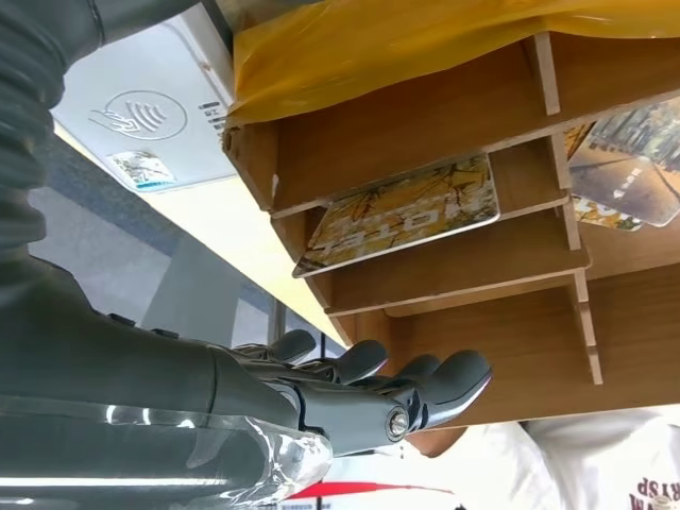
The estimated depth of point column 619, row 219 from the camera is 0.204 m.
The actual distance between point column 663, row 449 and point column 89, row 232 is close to 1.734 m.
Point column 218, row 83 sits 0.192 m from the camera.
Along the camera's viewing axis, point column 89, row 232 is 1.647 m out.
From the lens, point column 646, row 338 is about 0.209 m away.
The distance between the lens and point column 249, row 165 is 0.168 m.
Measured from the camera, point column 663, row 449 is 0.671 m away.
